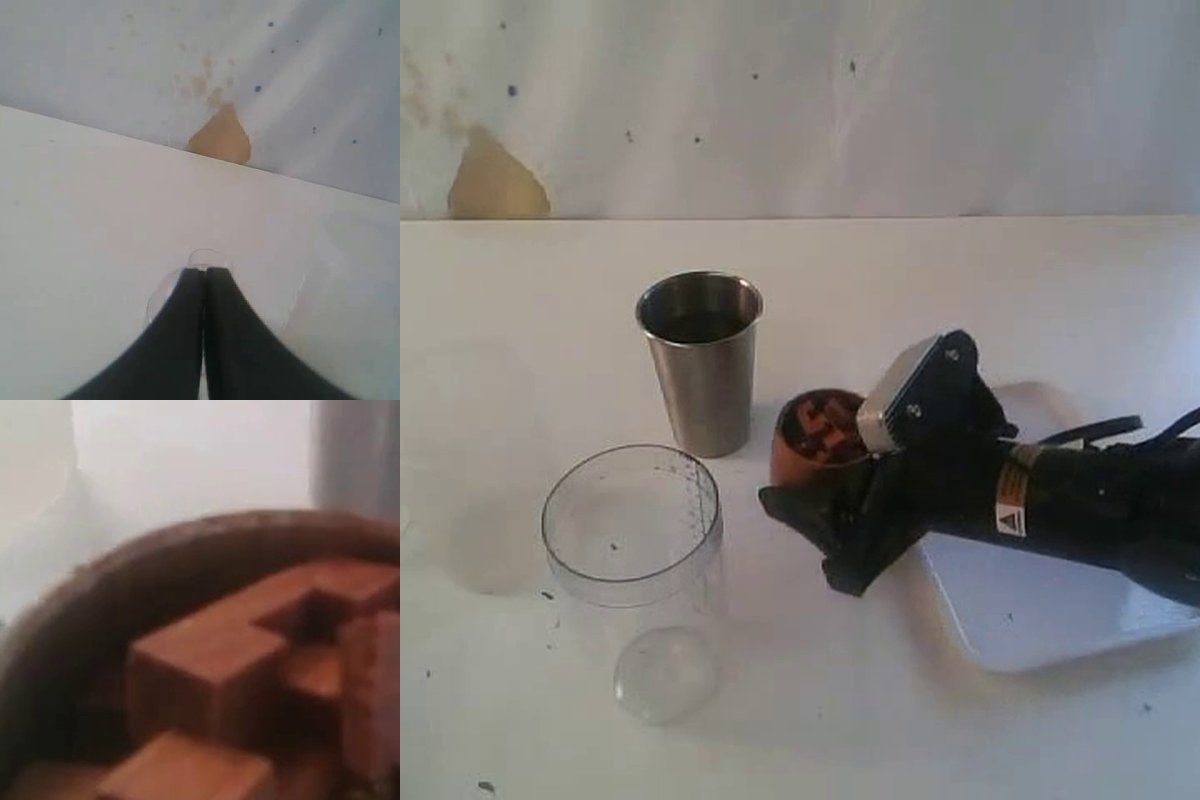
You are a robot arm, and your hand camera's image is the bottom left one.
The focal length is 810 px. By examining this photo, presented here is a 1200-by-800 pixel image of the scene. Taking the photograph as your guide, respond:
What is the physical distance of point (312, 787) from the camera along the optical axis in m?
0.079

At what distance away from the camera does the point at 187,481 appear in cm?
30.3

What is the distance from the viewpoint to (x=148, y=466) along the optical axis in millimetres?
310

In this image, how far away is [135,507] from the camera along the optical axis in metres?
0.291

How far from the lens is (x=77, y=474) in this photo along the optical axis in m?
0.308

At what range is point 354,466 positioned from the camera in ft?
0.576

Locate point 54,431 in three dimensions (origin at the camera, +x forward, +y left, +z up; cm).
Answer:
(28.4, 5.0, 5.8)

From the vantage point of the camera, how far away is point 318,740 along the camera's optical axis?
84mm

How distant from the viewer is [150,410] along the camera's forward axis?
34.1cm

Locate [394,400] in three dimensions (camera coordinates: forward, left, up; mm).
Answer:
(158, -39, 40)

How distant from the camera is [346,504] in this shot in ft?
0.606

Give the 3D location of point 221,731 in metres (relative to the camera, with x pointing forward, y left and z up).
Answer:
(0.077, -0.002, -0.013)
